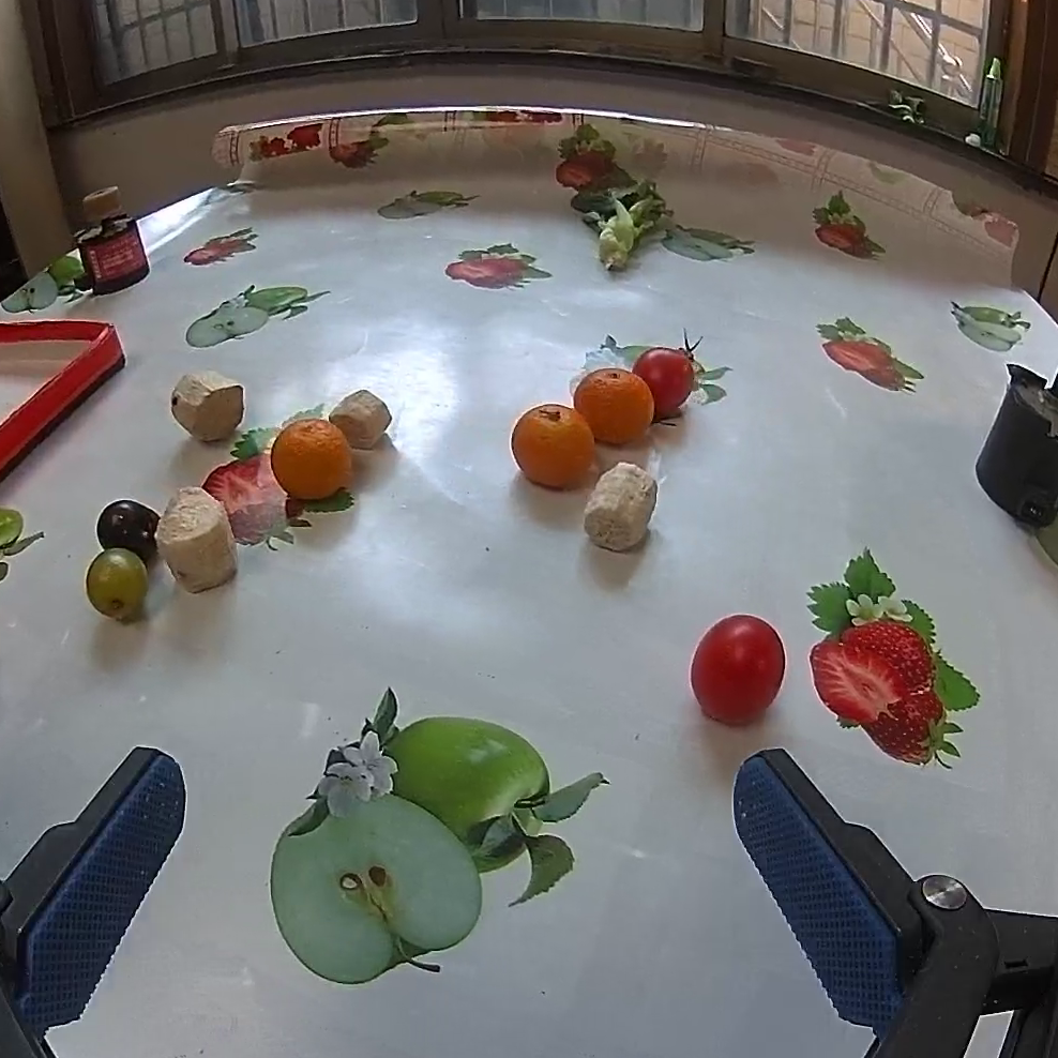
Question: If the robot picked up the small orange fruit at <549, 437>, would it need to carry it left or right to reach the red tomato at <735, 668>?
Answer: right

Question: To get to the small orange fruit at <549, 437>, does the red tomato at <735, 668> need to travel up or down in the frame?
Answer: up

Question: Is the small orange fruit at <549, 437> too wide for fingers limited to a 6 centimeters opening?
Answer: no

